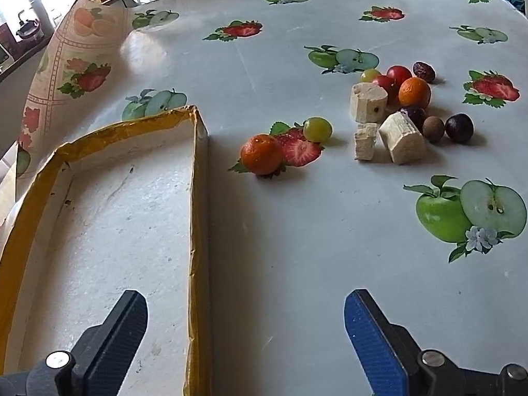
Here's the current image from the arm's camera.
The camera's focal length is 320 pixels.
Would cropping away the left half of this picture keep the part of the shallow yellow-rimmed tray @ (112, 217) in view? No
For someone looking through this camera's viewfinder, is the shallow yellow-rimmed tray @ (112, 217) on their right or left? Left
